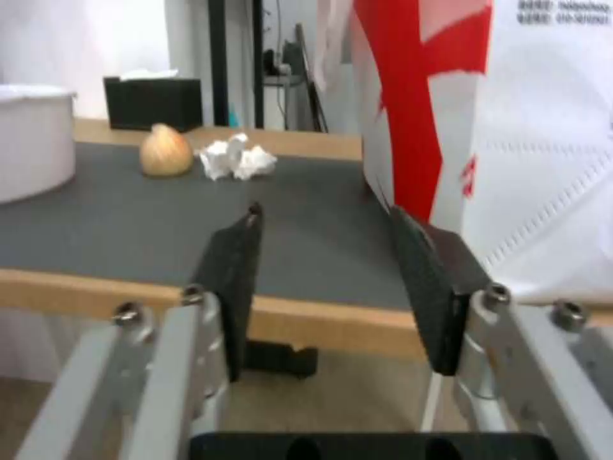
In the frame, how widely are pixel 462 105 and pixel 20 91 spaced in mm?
622

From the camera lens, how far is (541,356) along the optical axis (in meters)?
0.060

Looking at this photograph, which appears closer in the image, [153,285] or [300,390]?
[153,285]

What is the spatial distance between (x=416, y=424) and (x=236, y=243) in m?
1.192

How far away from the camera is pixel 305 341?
237 millimetres

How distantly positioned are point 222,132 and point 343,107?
89.35 inches

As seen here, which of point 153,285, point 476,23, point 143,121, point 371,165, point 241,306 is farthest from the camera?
point 143,121

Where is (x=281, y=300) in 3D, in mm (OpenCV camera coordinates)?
(-20, 43, 244)

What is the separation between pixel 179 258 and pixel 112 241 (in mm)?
84

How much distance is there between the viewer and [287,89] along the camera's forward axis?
2.188m

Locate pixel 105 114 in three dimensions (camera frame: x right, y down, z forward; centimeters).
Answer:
(-62.2, -26.1, 95.2)

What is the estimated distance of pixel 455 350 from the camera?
87 millimetres

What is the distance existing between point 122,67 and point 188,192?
0.684m

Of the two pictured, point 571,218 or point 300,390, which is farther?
point 300,390

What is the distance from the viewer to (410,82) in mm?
240

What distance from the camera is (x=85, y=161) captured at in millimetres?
547

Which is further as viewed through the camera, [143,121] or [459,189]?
[143,121]

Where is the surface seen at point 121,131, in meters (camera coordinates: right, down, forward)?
(-0.488, -0.189, 0.812)

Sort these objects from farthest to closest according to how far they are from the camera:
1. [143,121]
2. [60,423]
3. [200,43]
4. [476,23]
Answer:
[200,43]
[143,121]
[476,23]
[60,423]

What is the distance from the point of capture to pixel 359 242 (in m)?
0.323

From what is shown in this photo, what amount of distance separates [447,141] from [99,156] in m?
0.600

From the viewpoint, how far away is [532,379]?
0.062 meters

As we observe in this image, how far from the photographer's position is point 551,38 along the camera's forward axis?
0.644ft
